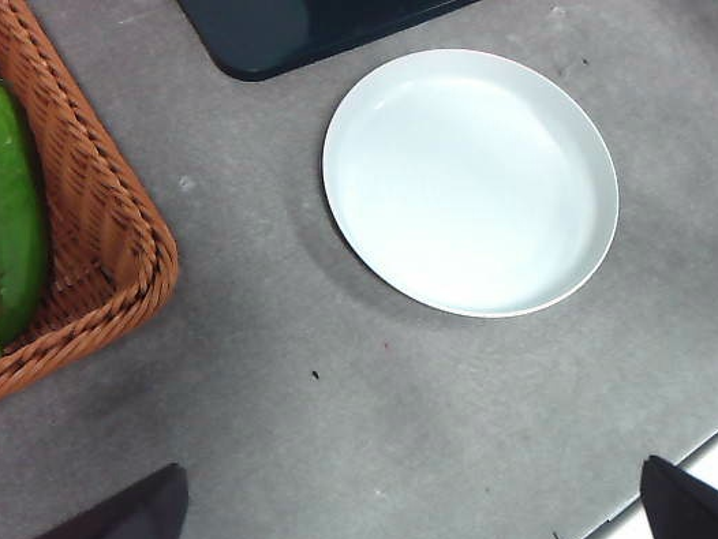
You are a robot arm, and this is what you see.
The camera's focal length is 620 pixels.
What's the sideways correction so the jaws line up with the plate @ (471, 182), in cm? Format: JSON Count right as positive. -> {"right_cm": 3.4}
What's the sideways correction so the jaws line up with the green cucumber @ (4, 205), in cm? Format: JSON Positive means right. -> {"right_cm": -20.3}
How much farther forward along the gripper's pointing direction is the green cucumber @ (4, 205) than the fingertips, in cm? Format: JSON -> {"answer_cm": 20.2}
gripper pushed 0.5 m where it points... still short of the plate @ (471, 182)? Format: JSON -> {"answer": false}
